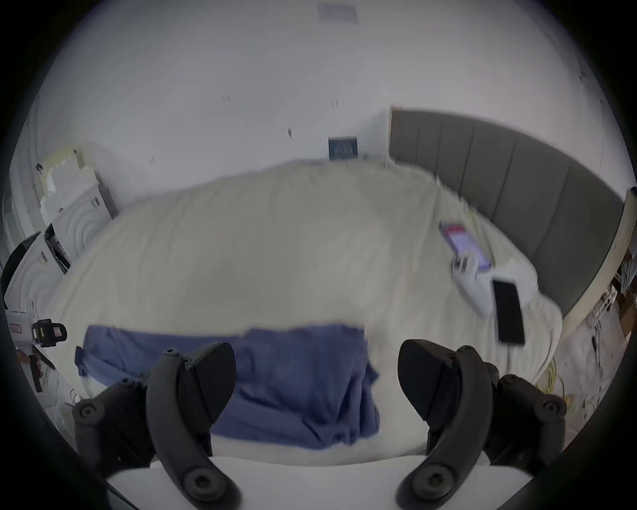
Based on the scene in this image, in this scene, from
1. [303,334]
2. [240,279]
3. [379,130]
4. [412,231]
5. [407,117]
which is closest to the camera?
[303,334]

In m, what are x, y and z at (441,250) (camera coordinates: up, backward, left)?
(0.012, -0.359, -0.270)

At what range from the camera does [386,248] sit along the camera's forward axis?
37.7cm

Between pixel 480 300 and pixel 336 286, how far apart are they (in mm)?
266

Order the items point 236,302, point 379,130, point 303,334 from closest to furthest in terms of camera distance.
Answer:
point 303,334, point 236,302, point 379,130

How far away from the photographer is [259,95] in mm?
759

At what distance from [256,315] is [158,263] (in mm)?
361

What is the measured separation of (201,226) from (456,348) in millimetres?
679

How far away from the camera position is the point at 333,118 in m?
0.899

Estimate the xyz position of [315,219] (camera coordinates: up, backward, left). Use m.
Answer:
(0.092, -0.474, 0.010)

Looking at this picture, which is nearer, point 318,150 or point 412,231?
point 412,231

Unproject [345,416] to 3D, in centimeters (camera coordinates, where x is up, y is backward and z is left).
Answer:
(-18.4, -16.2, -3.0)

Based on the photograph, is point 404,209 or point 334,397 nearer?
point 334,397

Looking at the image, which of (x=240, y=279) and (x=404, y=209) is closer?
(x=240, y=279)

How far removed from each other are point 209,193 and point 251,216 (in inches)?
16.78

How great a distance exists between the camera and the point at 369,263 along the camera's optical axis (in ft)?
1.156

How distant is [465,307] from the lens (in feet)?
0.843

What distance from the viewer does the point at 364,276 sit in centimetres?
33.1

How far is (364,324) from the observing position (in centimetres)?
26.5

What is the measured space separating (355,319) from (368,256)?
13.9 centimetres

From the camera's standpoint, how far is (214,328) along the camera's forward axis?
271 mm

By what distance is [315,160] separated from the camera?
1053 mm

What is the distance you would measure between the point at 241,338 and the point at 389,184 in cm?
63.4
